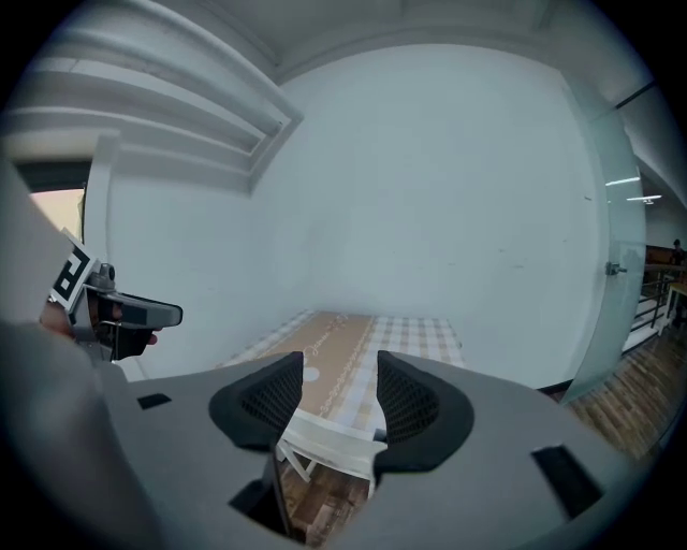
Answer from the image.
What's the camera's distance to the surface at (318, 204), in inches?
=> 36 inches
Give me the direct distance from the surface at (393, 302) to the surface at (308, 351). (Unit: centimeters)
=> 51 centimeters
